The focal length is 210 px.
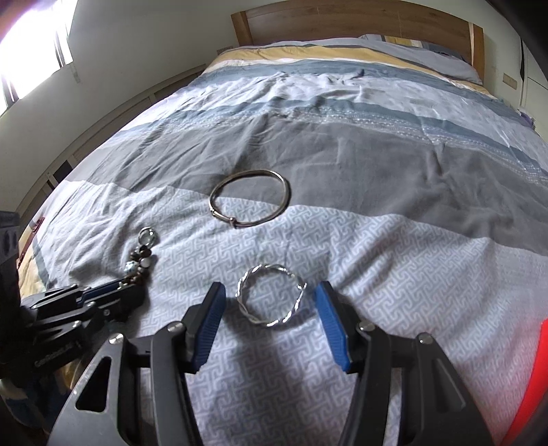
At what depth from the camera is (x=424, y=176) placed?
6.00 inches

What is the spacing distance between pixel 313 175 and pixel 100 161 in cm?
53.2

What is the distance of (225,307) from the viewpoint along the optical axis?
11.6 cm

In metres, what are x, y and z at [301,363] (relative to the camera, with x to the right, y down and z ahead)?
(0.015, 0.064, 0.087)

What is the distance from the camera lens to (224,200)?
177mm

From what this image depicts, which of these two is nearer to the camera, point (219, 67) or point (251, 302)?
point (251, 302)

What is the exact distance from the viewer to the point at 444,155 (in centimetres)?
16.8

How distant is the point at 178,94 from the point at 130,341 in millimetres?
968

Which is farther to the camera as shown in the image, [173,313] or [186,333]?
[173,313]

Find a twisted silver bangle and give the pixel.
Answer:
(272, 298)

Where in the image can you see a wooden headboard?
(360,24)

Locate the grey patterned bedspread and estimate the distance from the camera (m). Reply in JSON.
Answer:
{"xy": [376, 257], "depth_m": 0.115}

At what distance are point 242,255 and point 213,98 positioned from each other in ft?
1.664

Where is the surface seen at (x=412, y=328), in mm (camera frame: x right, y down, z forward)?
(76, 52, 85)

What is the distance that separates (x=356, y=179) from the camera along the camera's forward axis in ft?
0.533

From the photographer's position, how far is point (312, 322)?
10.1 centimetres

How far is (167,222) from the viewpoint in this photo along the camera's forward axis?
0.173m

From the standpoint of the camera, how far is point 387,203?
140 millimetres

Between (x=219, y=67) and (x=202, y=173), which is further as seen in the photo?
(x=219, y=67)

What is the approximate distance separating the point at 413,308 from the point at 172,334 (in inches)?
4.74
